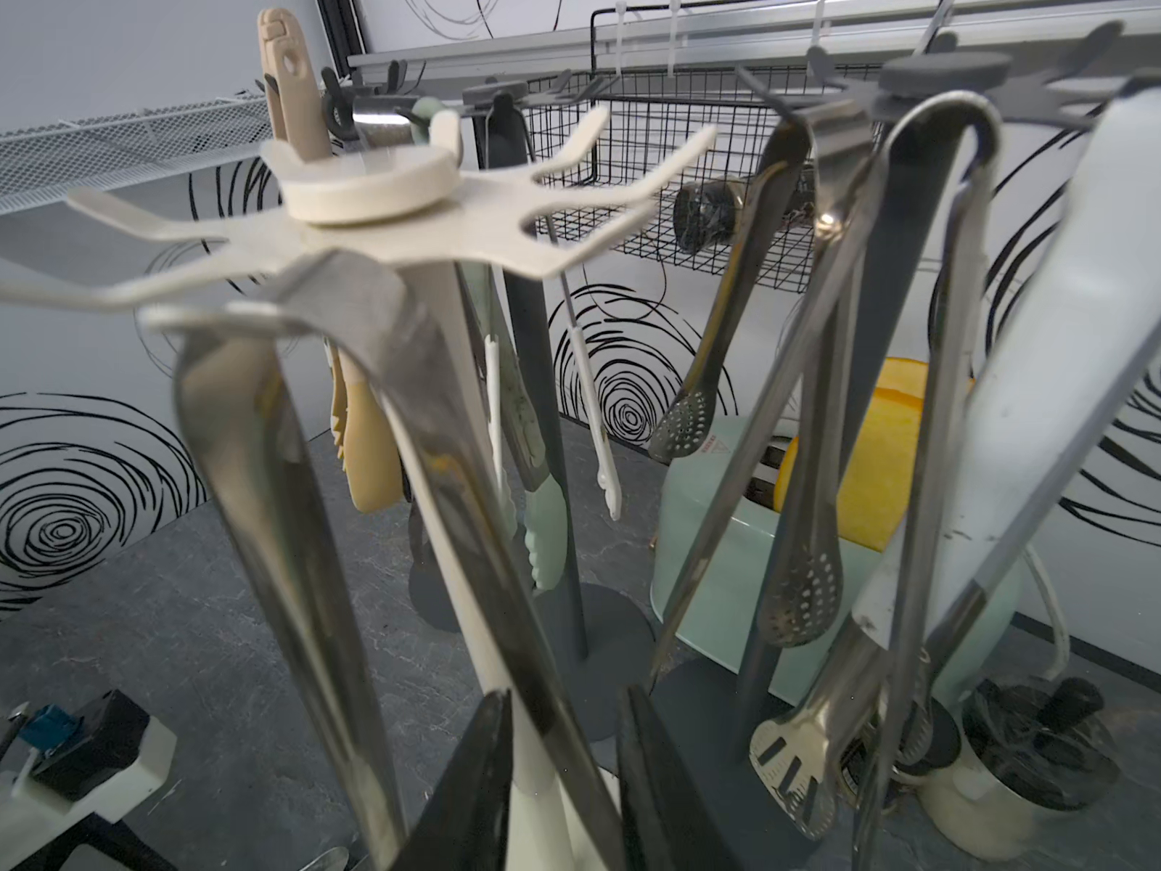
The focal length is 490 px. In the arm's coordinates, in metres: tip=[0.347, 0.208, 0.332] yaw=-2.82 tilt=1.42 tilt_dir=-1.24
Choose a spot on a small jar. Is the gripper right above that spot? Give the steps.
Small jar: pixel (1036, 746)
Going straight down, the gripper lands at: (567, 711)
Offset right in the picture ≈ 0.242 m
Offset up in the picture ≈ 0.078 m (as if seen from straight overhead; perspective puts the point's pixel below the landing spot)
Picture right, in the arm's axes = (cos(yaw), sin(yaw)) = (cos(-2.82), sin(-2.82)) = (-0.949, -0.316)
Picture up, in the arm's axes = (-sin(yaw), cos(yaw)) = (0.316, -0.949)
Move = offset right × picture right + offset up × picture up = 0.242 × (-0.949, -0.316) + 0.078 × (0.316, -0.949) = (-0.205, -0.150) m
New position = tip + move = (0.347, 0.208) + (-0.205, -0.150) = (0.142, 0.058) m
Distance to move = √((-0.205)² + (-0.150)²) = 0.254 m
Lined up (within 0.02 m)? 0.254 ≥ 0.02, so no
